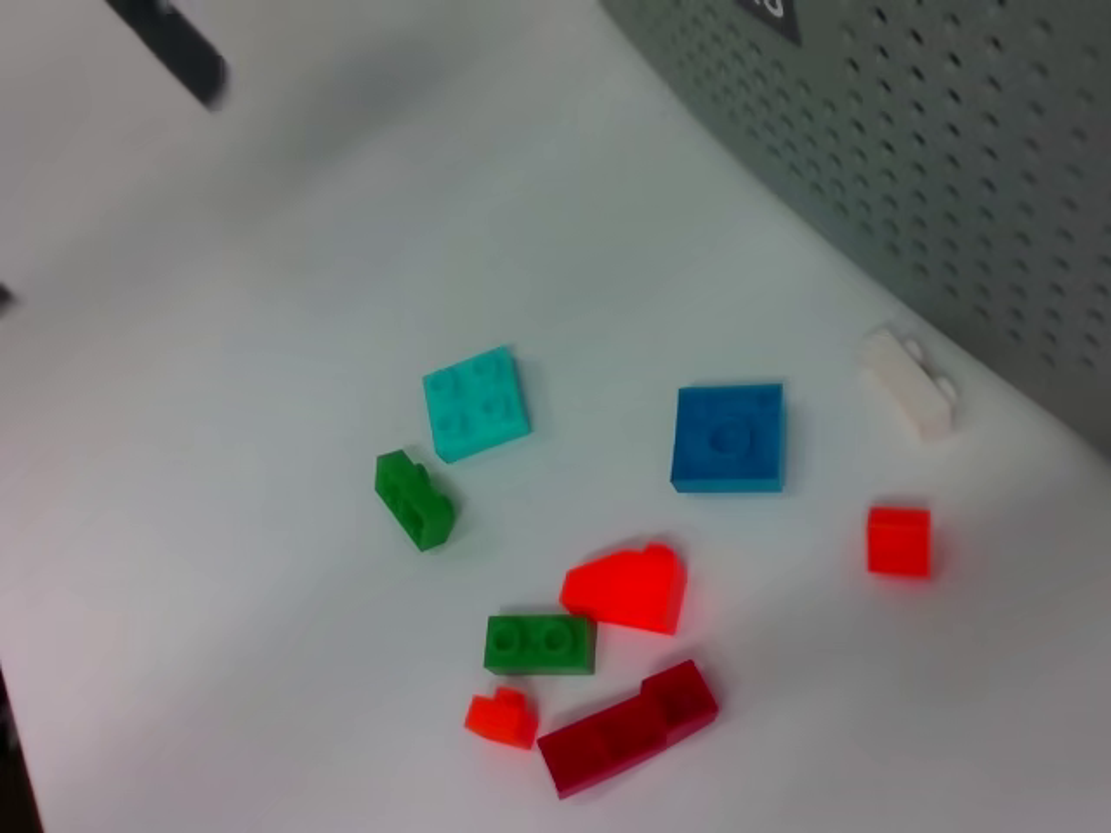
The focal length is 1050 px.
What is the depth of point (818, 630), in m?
0.291
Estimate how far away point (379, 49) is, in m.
0.459
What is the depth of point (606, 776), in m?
0.286
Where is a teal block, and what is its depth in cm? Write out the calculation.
Location: (473, 403)
Edges: (430, 421), (521, 388)
Size in the image = sqrt((521 - 430)^2 + (421 - 388)^2) = 97 px
True size ≈ 3.3 cm
Depth = focal length * true size / size in the image = 1050 * 3.3 / 97 = 35.7 cm
